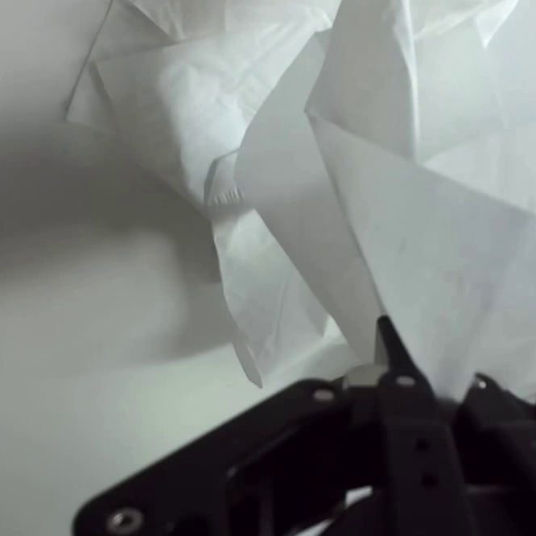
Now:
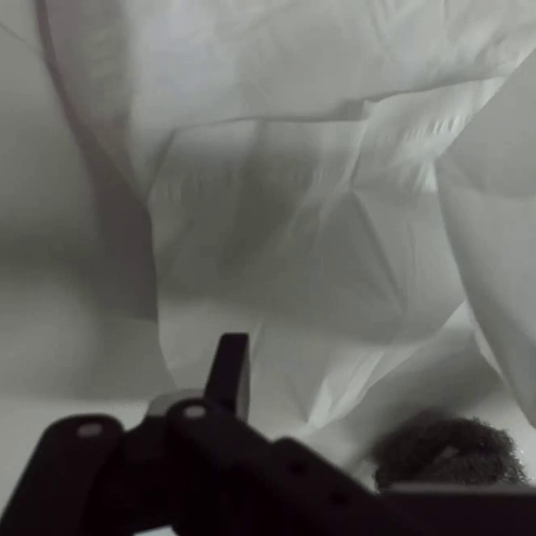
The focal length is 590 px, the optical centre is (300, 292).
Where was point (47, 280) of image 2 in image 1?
[147, 276]
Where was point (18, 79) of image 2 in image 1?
[104, 155]
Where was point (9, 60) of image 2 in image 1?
[96, 146]
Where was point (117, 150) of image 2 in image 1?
[178, 185]
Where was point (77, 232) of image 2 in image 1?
[159, 240]
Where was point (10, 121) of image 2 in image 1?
[103, 183]
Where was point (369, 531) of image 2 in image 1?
on the gripper
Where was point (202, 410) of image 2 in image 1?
on the gripper
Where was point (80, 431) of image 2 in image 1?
on the gripper
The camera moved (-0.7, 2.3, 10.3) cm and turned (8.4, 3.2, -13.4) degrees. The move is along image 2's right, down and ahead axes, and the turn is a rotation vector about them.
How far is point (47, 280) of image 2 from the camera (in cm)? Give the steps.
In image 1: (147, 276)
Lens distortion: small
With the camera's turn undone = (147, 276) rotated by (-8.4, -3.2, 13.4) degrees = (109, 323)
Disparity in x = 109 − 47 = 62 px
Pixels from centre = 109 − 300 = -191 px
Depth = (focal length × move right − pixels from centre × move ahead) / disparity = (590 × (-0.7) − (-191) × 10.3) / 62 = (-413 − (-1967.3)) / 62 = 1554.3 / 62 = 25.1 cm
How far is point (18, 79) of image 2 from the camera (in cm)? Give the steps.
In image 1: (104, 155)
Lens distortion: small
With the camera's turn undone = (104, 155) rotated by (-8.4, -3.2, 13.4) degrees = (100, 197)
Disparity in y = 197 − 79 = 118 px
Pixels from centre = 197 − 292 = -95 px
Depth = (focal length × move down − pixels from centre × move ahead) / disparity = (590 × 2.3 − (-95) × 10.3) / 118 = (1357 − (-978.5)) / 118 = 2335.5 / 118 = 19.8 cm
